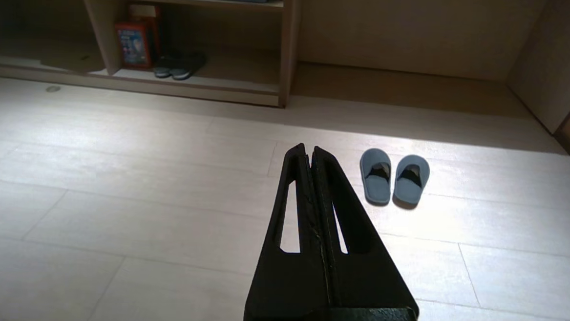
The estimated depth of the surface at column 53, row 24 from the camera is 1.85 m.
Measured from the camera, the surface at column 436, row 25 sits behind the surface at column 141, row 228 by 0.72 m.
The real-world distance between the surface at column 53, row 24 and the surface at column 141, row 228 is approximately 1.67 m.
